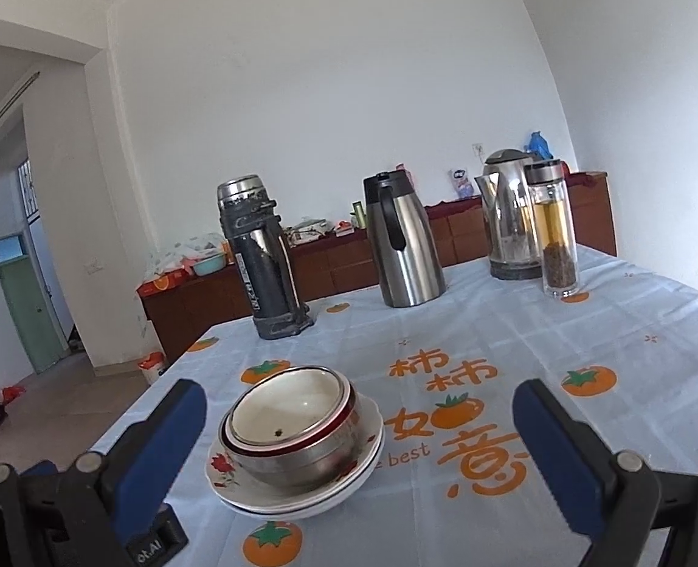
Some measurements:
Point column 316, row 199 is at a depth of 2.79 meters.
Along the camera's viewing axis, point column 270, row 505 is 0.25 meters out.
The estimated depth of point column 442, row 45 from the camera is 2.36 meters.
From the camera's viewpoint, the closer of point column 621, row 250 and point column 114, row 482 is point column 114, row 482.
distance from point column 270, row 505 to point column 411, row 115 is roughly 2.75 meters
In camera coordinates, point column 428, row 544 has a depth of 0.22 meters.
From where the picture was taken, point column 411, row 115 is about 2.54 meters away.
